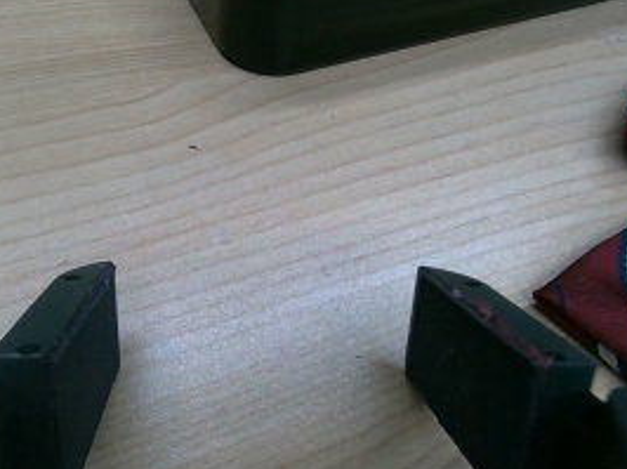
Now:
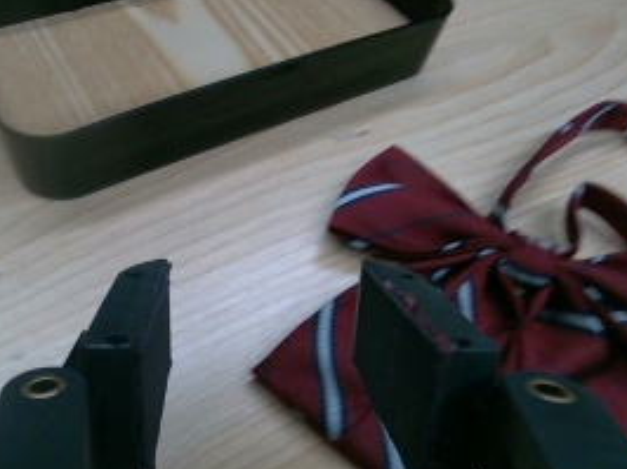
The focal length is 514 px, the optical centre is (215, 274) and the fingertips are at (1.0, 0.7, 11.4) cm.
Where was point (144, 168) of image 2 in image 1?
[365, 52]
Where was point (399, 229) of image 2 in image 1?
out of view
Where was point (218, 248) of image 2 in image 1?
[465, 148]
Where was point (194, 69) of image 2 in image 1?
out of view
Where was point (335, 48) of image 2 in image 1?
out of view
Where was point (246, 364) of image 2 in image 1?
[520, 285]
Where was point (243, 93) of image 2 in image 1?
out of view
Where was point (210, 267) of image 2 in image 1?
[462, 168]
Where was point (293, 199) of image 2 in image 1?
[557, 102]
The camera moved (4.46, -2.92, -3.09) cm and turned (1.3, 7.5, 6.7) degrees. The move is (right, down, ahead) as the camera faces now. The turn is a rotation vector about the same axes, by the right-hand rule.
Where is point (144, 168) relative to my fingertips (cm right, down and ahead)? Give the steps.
In image 1: (365, 52)
Lens distortion: small
With the camera's turn undone = (365, 52) rotated by (-1.3, -7.5, -6.7) degrees = (268, 60)
Disparity in x = 268 - 144 = 124 px
Pixels from centre = 268 - 215 = 53 px
Depth = (focal length × move right - pixels from centre × move ahead) / disparity = (514 × 4.46 - 53 × (-3.09)) / 124 = (2292.44 - (-163.77)) / 124 = 2456.21 / 124 = 19.8 cm
Right of the camera = (x - centre x) × depth / focal length = (144 - 215) × 19.8 / 514 = -2.7 cm
Down from the camera = (y - centre y) × depth / focal length = (168 - 274) × 19.8 / 514 = -4.1 cm
Offset = (right, down, depth) - fingertips = (-2.7, -4.1, 19.8) - (1.0, 0.7, 11.4) = (-3.7, -4.8, 8.4) cm
Between the fingers? no
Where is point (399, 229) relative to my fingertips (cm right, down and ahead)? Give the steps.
In image 1: out of view, so can't triangulate
Depth ≈ 17.5 cm
Right of the camera = (x - centre x) × depth / focal length = (399 - 215) × 17.5 / 514 = 6.3 cm
Down from the camera = (y - centre y) × depth / focal length = (229 - 274) × 17.5 / 514 = -1.5 cm
Offset = (right, down, depth) - fingertips = (6.3, -1.5, 17.5) - (1.0, 0.7, 11.4) = (5.3, -2.2, 6.1) cm
Between the fingers? no
